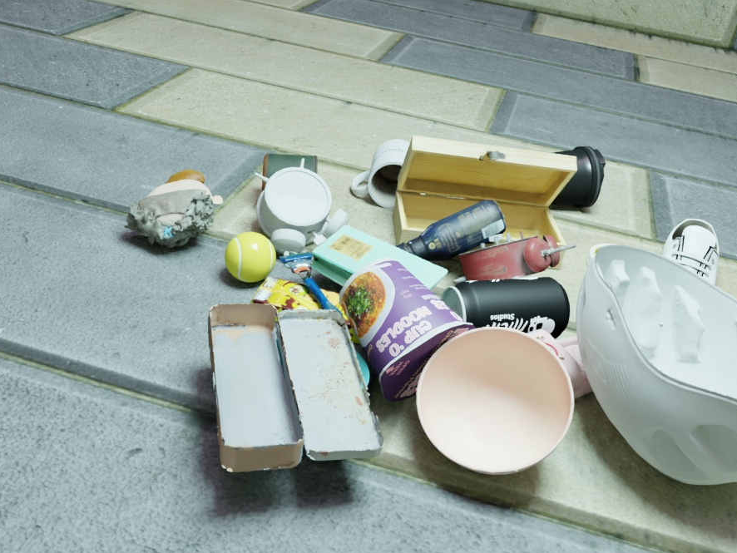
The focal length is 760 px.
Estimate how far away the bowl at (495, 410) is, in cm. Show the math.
Edge pixels: (415, 401), (574, 401)
Actual span: about 16.1 cm
Span in pixels = 574 - 415 = 159 px
Distance from the camera = focal length * actual span / span in pixels = 760 * 16.1 / 159 = 77.0 cm
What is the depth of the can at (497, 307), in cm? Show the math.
Edge pixels: (442, 294), (570, 310)
Actual span: about 16.0 cm
Span in pixels = sqrt((570 - 442)^2 + (310 - 294)^2) = 129 px
Distance from the camera = focal length * actual span / span in pixels = 760 * 16.0 / 129 = 94.3 cm
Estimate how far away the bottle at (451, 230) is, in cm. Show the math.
Edge pixels: (408, 252), (501, 209)
Actual span: about 14.3 cm
Span in pixels = sqrt((501 - 408)^2 + (252 - 209)^2) = 102 px
Distance from the camera = focal length * actual span / span in pixels = 760 * 14.3 / 102 = 106.5 cm
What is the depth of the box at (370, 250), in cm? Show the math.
Edge pixels: (323, 241), (431, 288)
Actual span: about 14.8 cm
Span in pixels = sqrt((431 - 323)^2 + (288 - 241)^2) = 118 px
Distance from the camera = focal length * actual span / span in pixels = 760 * 14.8 / 118 = 95.3 cm
